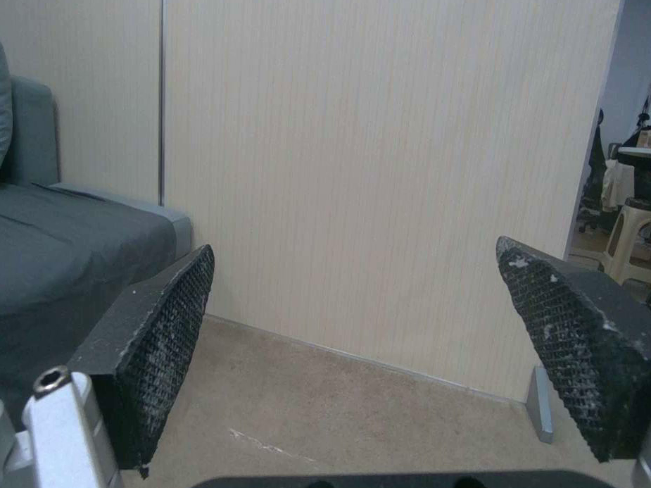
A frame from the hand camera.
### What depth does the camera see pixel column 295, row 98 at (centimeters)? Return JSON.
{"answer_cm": 102.2}

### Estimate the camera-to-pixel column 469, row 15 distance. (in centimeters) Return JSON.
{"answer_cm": 87.6}

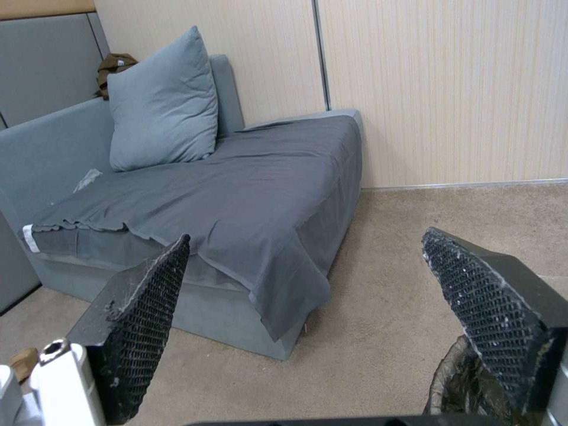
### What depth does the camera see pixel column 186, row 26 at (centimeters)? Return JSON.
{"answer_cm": 130.1}

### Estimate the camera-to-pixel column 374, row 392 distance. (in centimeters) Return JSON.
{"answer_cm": 59.6}

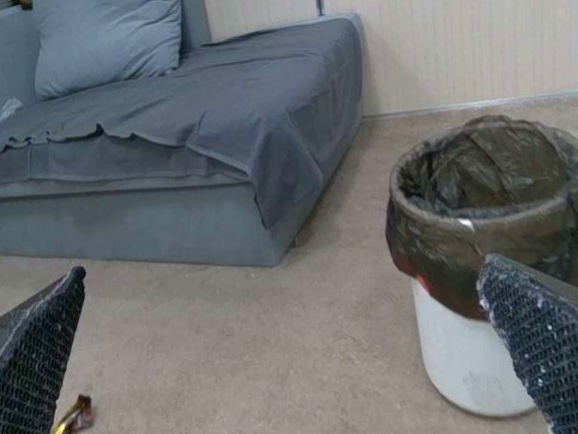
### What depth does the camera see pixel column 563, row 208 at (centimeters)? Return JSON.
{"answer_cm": 59.9}

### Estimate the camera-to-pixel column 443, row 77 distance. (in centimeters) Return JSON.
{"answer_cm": 157.0}

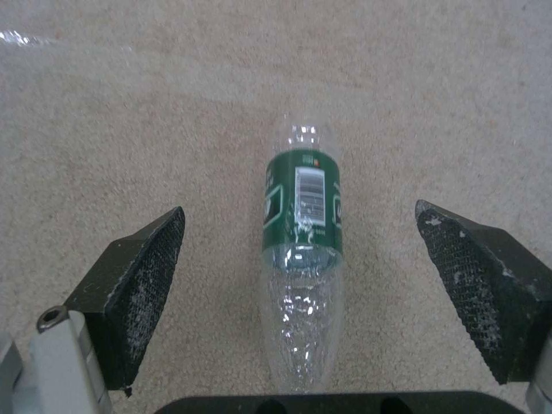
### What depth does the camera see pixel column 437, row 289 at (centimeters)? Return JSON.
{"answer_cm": 23.0}

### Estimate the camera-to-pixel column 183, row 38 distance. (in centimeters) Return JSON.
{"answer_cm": 28.4}

